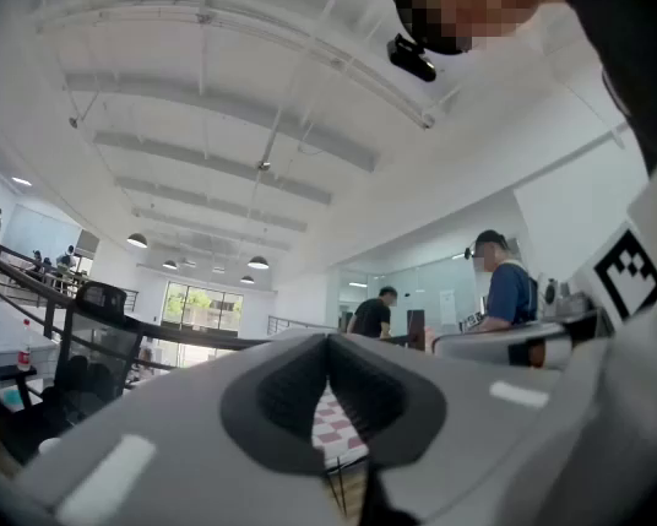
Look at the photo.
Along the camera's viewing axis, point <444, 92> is 54.5 inches out.
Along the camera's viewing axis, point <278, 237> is 213.7 inches out.
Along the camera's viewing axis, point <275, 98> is 70.7 inches out.
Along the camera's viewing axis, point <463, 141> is 62.2 inches out.
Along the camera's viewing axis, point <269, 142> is 75.0 inches out.
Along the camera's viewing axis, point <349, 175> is 128.7 inches out.
